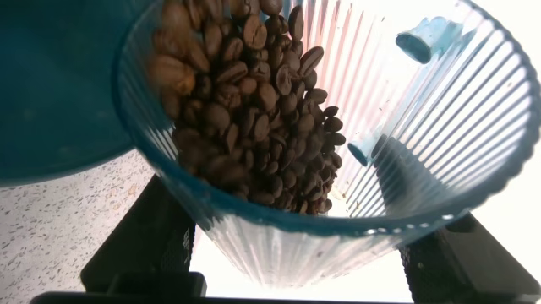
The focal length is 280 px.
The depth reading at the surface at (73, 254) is 0.239 m.
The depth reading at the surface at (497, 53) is 0.089 m.
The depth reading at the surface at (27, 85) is 0.087 m.
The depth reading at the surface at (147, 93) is 0.083 m.
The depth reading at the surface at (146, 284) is 0.063 m.
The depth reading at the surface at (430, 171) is 0.103 m.
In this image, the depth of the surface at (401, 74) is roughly 0.118 m.
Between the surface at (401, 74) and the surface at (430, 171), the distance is 0.044 m.
